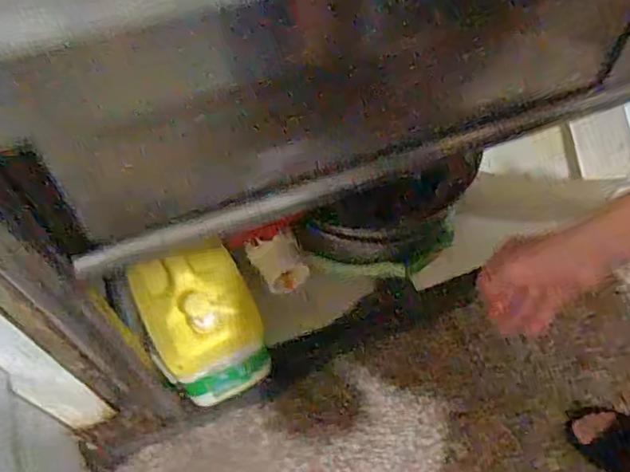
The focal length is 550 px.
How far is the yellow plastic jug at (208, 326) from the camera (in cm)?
74.2
